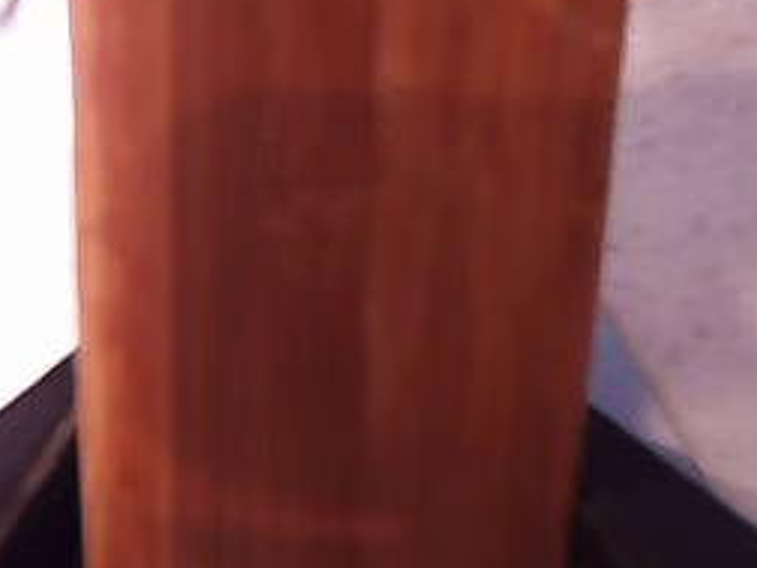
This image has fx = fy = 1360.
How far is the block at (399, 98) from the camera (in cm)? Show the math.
Physical size ≈ 3.6 cm
Edge pixels: (76, 98), (617, 98)
Size in the image = 617 - 76 = 541 px
Depth = focal length * physical size / size in the image = 1360 * 3.6 / 541 = 9.0 cm
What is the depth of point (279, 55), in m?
0.089
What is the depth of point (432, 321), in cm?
9.7
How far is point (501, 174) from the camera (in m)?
0.093
